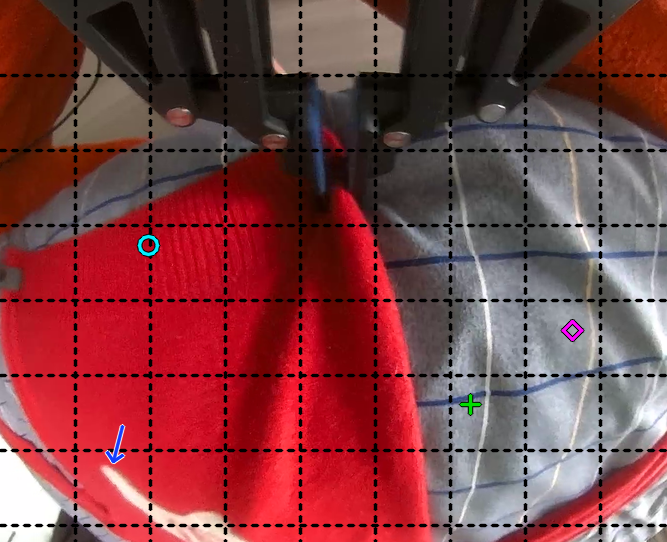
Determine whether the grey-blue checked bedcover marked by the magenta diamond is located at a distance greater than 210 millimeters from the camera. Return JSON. {"estimate": false}
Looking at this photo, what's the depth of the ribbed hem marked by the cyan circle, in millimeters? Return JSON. {"estimate_mm": 104}
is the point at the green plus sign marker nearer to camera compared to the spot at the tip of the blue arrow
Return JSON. {"estimate": true}
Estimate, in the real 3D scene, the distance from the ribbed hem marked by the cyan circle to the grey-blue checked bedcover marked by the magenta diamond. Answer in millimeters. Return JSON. {"estimate_mm": 161}
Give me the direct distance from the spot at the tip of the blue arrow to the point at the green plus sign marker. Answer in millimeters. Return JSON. {"estimate_mm": 199}
